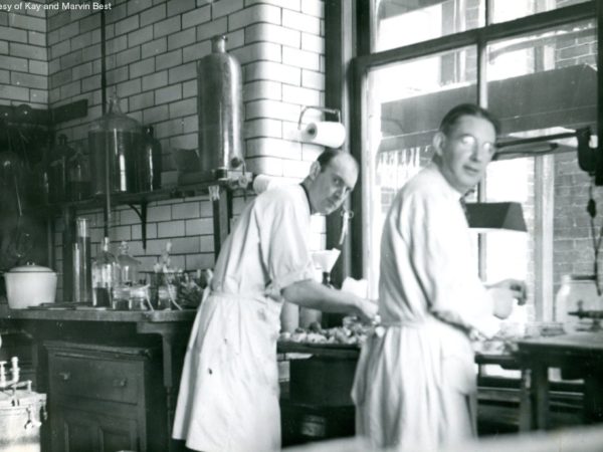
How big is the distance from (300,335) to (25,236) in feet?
8.20

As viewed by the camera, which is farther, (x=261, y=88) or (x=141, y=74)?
(x=141, y=74)

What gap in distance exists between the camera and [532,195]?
338 cm

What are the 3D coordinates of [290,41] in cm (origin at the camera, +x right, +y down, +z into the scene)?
(-5, -94, 408)

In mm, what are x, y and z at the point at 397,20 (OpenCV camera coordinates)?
(482, -1032, 4020)

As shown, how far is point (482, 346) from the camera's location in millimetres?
2764

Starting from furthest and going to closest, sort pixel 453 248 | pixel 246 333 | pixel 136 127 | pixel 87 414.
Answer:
pixel 136 127 > pixel 87 414 > pixel 246 333 > pixel 453 248

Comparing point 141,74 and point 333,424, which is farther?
point 141,74

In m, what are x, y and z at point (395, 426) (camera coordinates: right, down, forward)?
(0.28, 0.59, 2.37)

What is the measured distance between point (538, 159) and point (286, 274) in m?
1.21

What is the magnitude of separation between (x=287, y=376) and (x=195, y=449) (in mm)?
959

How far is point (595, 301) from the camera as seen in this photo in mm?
2625

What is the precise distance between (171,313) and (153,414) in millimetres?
460

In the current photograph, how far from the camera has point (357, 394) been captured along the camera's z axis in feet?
8.34

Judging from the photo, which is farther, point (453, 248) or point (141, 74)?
point (141, 74)

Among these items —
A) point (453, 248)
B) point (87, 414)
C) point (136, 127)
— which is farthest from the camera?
point (136, 127)

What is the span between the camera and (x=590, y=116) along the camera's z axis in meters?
3.28

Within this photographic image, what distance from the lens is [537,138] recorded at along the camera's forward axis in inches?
126

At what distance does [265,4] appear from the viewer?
4.00 m

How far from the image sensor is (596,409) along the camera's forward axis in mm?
2289

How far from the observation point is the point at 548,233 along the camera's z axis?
10.8ft

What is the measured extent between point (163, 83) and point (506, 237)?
2.18 metres

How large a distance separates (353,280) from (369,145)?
0.78 m
